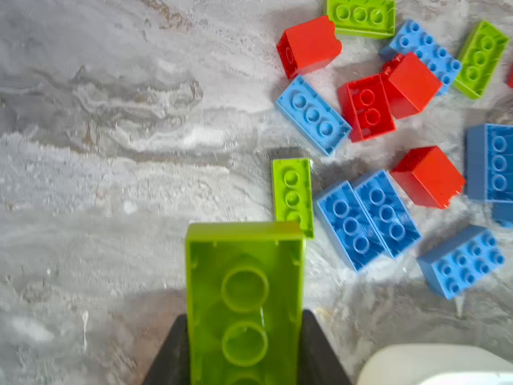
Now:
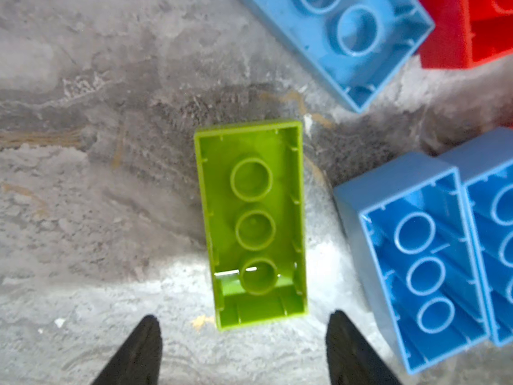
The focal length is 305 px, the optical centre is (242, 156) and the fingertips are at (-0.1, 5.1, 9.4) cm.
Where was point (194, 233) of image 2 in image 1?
[266, 205]
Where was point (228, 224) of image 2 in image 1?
[283, 197]
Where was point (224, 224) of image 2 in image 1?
[281, 197]
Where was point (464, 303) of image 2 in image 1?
[374, 240]
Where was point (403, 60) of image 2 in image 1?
[343, 139]
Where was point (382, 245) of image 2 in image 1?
[330, 215]
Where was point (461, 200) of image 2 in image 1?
[354, 194]
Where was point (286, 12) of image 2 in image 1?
[303, 122]
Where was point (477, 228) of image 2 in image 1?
[366, 206]
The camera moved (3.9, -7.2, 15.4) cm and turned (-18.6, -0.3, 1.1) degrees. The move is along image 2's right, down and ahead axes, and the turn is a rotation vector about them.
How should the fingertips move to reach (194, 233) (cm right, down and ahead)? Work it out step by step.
In image 1: (266, 205)
Lens distortion: small
Without the rotation = (266, 205) rotated by (18.6, 0.3, -1.1) degrees = (268, 105)
Shift in y = 105 - 233 = -128 px
Pixels from centre = 105 - 156 = -51 px
Depth = (focal length * move down - pixels from centre * move ahead) / shift = (305 * (-7.2) - (-51) * 15.4) / (-128) = (-2196 - (-785.4)) / (-128) = -1410.6 / (-128) = 11.0 cm
Right of the camera: about -1.7 cm
Down from the camera: about 2.6 cm
Offset = (right, down, depth) - fingertips = (-1.7, 2.6, 11.0) - (-0.1, 5.1, 9.4) = (-1.6, -2.5, 1.6) cm
Would the fingertips close on that exact spot? no
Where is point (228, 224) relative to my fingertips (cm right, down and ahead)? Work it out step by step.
In image 1: (283, 197)
Lens distortion: small
Without the rotation = (283, 197) rotated by (18.6, 0.3, -1.1) degrees = (285, 96)
Shift in y = 96 - 224 = -128 px
Pixels from centre = 96 - 156 = -60 px
Depth = (focal length * move down - pixels from centre * move ahead) / shift = (305 * (-7.2) - (-60) * 15.4) / (-128) = (-2196 - (-924)) / (-128) = -1272 / (-128) = 9.9 cm
Right of the camera = (x - centre x) * depth / focal length = (228 - 242) * 9.9 / 305 = -0.5 cm
Down from the camera = (y - centre y) * depth / focal length = (224 - 156) * 9.9 / 305 = 2.2 cm
Offset = (right, down, depth) - fingertips = (-0.5, 2.2, 9.9) - (-0.1, 5.1, 9.4) = (-0.4, -2.9, 0.5) cm
Would the fingertips close on that exact spot? no
